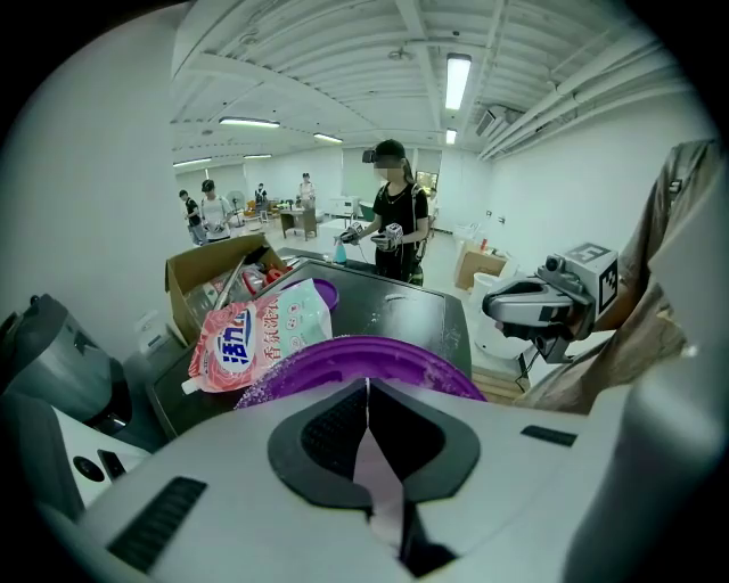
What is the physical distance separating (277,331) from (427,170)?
5455mm

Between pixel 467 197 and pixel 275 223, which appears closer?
pixel 467 197

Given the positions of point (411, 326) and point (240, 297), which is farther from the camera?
point (240, 297)

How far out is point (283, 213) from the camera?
3887mm

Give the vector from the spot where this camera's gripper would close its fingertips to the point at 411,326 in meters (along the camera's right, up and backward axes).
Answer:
(0.098, -0.016, -0.258)

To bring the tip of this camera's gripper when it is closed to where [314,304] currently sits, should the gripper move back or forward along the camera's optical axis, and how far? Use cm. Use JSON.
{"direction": "forward", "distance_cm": 19.1}

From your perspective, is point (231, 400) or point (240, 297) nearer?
point (231, 400)

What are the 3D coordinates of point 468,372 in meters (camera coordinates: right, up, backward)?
(0.192, -0.143, -0.271)

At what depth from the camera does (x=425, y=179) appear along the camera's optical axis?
411.2 cm

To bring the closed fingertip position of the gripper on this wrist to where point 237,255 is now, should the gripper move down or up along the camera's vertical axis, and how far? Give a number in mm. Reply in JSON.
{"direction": "up", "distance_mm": 260}

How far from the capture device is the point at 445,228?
13.997ft

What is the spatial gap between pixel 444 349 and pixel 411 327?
0.083m

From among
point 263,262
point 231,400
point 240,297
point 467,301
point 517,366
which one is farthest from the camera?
point 467,301

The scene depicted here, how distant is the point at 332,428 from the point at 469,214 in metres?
5.173

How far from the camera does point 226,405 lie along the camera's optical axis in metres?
0.197

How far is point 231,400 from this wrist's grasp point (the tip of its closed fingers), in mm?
262

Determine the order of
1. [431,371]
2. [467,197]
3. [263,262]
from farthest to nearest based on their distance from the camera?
1. [467,197]
2. [263,262]
3. [431,371]

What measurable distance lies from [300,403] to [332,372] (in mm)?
77

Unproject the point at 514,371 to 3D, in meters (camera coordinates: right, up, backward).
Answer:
(1.430, -0.734, -1.243)

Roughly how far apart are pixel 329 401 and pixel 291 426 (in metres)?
0.025

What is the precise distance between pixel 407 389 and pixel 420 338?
269 millimetres

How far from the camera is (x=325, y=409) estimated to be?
0.066 meters

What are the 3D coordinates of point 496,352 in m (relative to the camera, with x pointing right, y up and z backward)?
(1.289, -0.563, -1.389)

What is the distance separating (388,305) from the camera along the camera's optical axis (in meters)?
0.422

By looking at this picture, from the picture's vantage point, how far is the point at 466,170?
11.355 feet

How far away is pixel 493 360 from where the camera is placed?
1381 millimetres

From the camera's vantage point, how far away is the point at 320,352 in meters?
0.128
